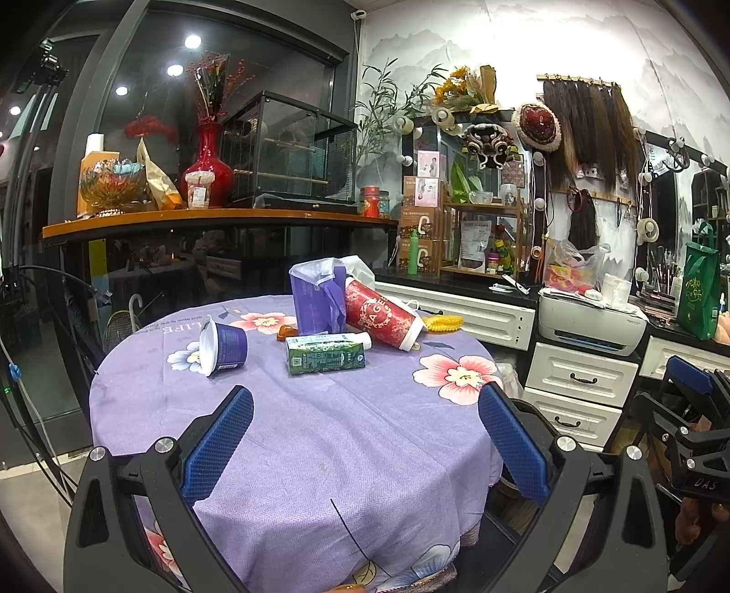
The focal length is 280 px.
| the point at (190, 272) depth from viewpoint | 176.3 centimeters |
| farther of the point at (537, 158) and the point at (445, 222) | the point at (445, 222) |
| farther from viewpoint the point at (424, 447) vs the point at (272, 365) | the point at (272, 365) |
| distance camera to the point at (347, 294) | 50.1 centimeters |
